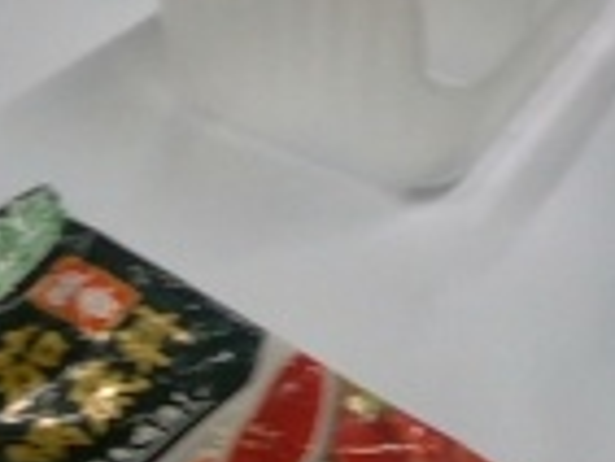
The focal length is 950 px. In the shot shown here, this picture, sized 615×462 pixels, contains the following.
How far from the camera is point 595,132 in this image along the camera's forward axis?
0.39 meters

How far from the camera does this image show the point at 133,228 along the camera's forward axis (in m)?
0.34

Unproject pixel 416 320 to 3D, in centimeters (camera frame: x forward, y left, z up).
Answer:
(30.5, -3.5, -2.8)

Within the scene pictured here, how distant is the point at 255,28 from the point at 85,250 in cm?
10.4

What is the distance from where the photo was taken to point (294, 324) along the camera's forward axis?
304 millimetres

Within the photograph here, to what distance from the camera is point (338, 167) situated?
14.25 inches

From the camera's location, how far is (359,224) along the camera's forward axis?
339mm

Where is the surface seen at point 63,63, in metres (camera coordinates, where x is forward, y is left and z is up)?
(0.416, 0.107, 0.074)

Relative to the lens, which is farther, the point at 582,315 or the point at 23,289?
the point at 582,315

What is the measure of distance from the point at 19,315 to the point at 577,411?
16.3 cm

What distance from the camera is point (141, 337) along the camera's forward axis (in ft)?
0.88

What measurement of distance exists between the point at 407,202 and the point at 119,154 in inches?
4.42

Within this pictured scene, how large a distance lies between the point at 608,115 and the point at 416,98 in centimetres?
12.0

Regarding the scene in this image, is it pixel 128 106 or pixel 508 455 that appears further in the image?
pixel 128 106

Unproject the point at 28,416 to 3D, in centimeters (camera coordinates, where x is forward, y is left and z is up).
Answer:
(25.5, 7.2, -4.7)

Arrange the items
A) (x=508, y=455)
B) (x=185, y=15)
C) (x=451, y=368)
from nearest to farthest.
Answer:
(x=508, y=455)
(x=451, y=368)
(x=185, y=15)

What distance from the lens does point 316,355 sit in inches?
11.61

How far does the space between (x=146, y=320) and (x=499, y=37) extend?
7.56 inches

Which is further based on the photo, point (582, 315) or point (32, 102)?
point (32, 102)

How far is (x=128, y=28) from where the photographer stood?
1.440 feet

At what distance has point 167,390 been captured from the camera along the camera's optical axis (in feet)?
0.84

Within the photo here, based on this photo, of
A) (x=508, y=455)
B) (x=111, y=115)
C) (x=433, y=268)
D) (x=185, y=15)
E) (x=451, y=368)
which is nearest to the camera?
(x=508, y=455)

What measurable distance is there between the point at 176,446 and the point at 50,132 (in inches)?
7.00
